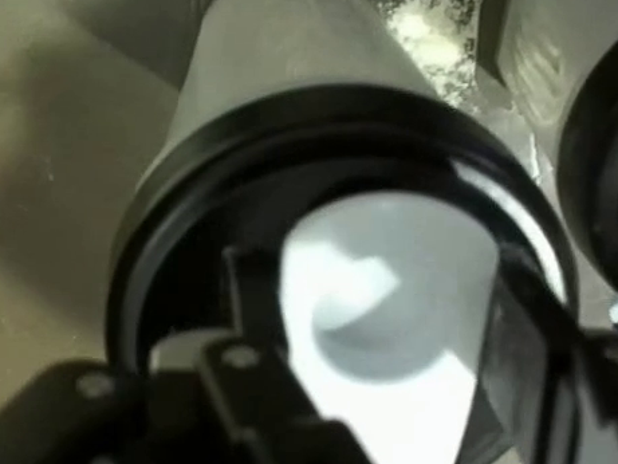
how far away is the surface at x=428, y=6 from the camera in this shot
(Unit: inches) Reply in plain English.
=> The z-distance from the camera to the surface at x=428, y=6 is 14.4 in.
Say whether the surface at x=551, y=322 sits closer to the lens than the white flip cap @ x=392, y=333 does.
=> Yes.
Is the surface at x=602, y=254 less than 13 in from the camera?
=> Yes.
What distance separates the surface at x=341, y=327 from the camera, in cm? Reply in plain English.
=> The depth of the surface at x=341, y=327 is 17.5 cm.
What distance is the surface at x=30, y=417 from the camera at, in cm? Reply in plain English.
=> The estimated depth of the surface at x=30, y=417 from the camera is 11.1 cm.
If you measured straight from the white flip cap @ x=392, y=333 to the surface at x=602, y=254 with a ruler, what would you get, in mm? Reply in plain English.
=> Between the white flip cap @ x=392, y=333 and the surface at x=602, y=254, the distance is 101 mm.
